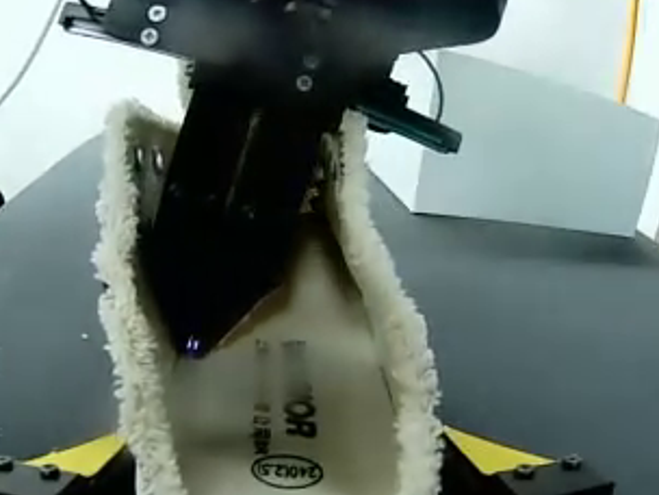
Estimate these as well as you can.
Depth-wise, which is further back, the point at x=235, y=315 or the point at x=150, y=11? Reply in plain English. Of the point at x=235, y=315 and the point at x=150, y=11, the camera is farther from the point at x=235, y=315.
Which is closer to where the photo was taken from, the point at x=144, y=417 or the point at x=76, y=137? Reply in plain English. Between the point at x=144, y=417 and the point at x=76, y=137, the one closer to the camera is the point at x=144, y=417.
Camera distance of the point at x=272, y=472? Roughly is fine. Reply in plain English. The point at x=272, y=472 is at a depth of 99mm.
